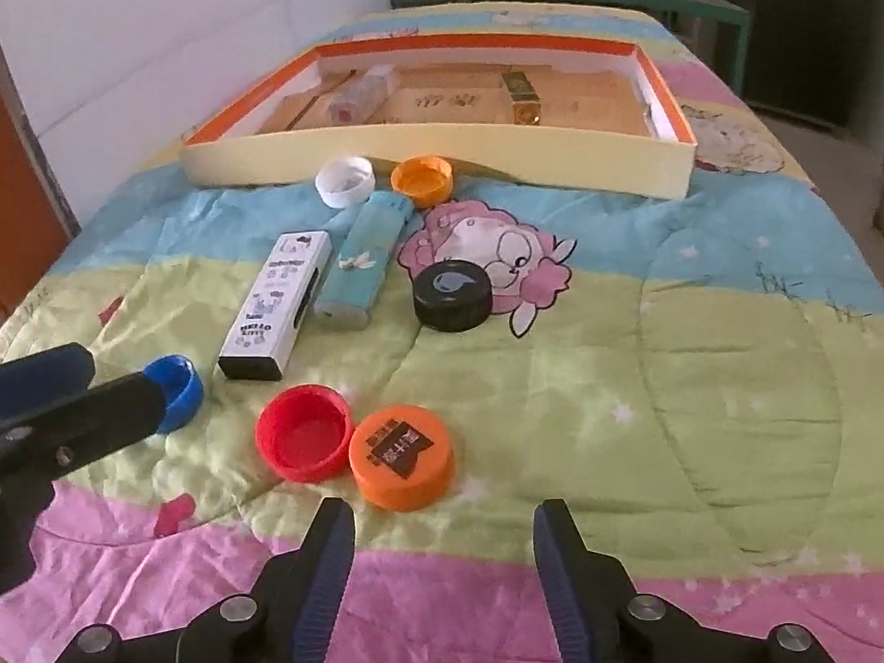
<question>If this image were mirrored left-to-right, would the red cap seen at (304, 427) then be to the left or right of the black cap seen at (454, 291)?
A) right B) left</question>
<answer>A) right</answer>
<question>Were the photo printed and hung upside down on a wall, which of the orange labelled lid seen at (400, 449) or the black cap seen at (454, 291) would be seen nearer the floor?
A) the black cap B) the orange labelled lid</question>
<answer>A) the black cap</answer>
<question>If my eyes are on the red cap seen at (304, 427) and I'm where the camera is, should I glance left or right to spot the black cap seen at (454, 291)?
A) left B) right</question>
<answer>B) right</answer>
